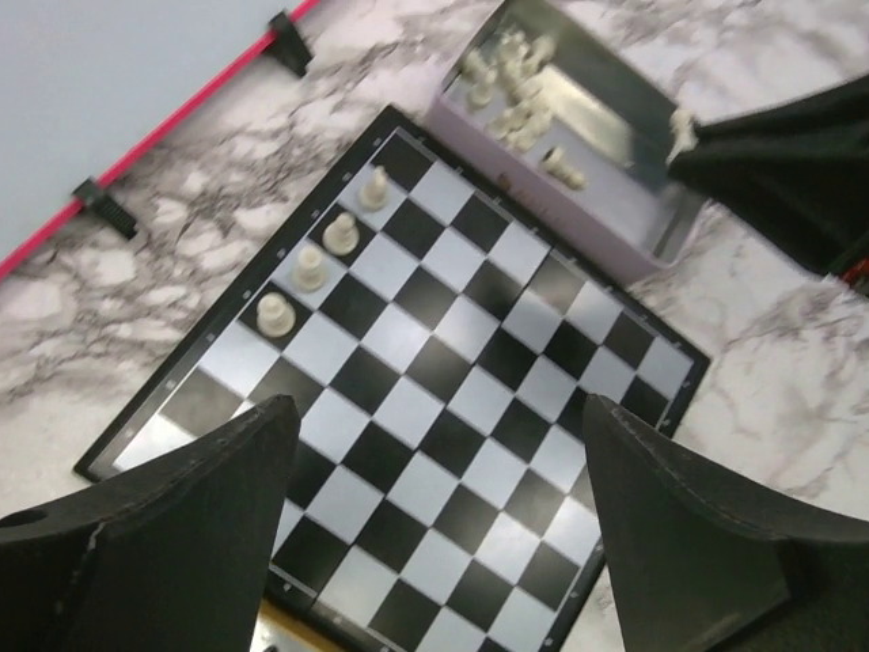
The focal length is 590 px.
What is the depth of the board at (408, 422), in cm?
35.6
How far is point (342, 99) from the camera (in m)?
0.390
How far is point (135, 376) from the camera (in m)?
0.327
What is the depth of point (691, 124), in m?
0.265
